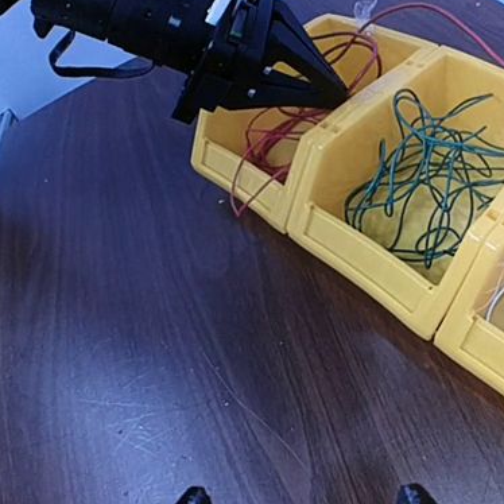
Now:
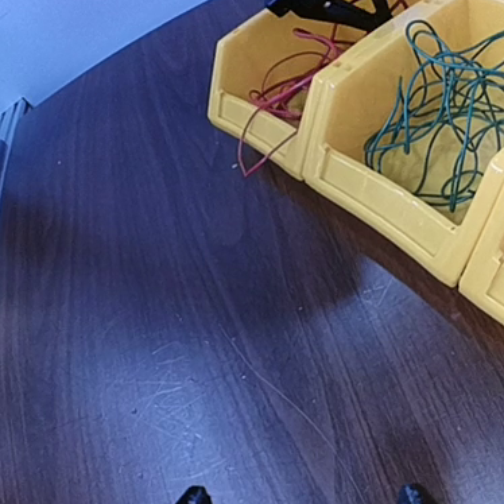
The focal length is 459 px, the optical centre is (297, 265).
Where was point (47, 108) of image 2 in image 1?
[34, 123]
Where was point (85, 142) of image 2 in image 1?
[73, 162]
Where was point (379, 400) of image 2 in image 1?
[352, 430]
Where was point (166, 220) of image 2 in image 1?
[153, 249]
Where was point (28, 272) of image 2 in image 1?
[13, 289]
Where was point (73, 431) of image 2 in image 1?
[58, 448]
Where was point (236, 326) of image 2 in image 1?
[220, 357]
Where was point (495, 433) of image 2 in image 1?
[456, 462]
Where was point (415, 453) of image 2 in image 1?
[384, 479]
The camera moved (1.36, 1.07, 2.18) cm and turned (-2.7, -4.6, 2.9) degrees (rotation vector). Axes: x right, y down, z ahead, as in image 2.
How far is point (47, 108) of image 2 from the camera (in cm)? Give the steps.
In image 1: (34, 123)
Lens distortion: too large to triangulate
Depth ≈ 56.0 cm
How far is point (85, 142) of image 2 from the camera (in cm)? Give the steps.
In image 1: (73, 162)
Lens distortion: too large to triangulate
Depth ≈ 46.4 cm
